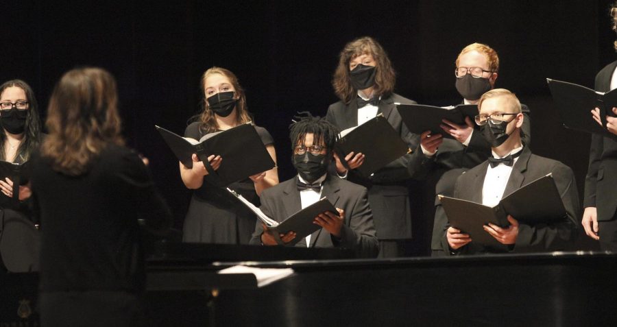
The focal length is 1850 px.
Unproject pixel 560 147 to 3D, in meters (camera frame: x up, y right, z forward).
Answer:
(0.11, 1.66, 12.18)

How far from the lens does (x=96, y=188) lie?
5359 millimetres

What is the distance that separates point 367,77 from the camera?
10.3m

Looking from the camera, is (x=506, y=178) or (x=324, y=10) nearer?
(x=506, y=178)

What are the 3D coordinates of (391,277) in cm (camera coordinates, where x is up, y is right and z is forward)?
(-41, 30, 667)

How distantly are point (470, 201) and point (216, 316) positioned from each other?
123cm

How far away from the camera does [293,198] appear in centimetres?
919

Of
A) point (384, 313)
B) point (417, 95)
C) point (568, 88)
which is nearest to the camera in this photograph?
point (384, 313)

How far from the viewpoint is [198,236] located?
10.1m

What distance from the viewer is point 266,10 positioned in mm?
14172

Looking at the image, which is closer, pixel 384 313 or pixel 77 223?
pixel 77 223

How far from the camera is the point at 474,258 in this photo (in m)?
6.59

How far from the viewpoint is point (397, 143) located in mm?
9367

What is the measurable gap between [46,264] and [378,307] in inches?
66.4

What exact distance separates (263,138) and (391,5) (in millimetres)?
3393

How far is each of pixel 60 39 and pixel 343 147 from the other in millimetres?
4393

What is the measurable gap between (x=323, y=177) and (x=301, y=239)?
41 centimetres

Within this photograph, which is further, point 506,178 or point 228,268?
point 506,178

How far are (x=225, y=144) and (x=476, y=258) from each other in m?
3.02

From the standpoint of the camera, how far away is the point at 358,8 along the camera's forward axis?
13.6 metres

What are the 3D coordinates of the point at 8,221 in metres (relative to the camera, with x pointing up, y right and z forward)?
(-0.29, -1.53, 9.41)

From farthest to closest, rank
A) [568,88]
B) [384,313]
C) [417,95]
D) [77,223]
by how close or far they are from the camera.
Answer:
[417,95] > [568,88] > [384,313] > [77,223]

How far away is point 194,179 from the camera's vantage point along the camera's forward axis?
9.79 meters
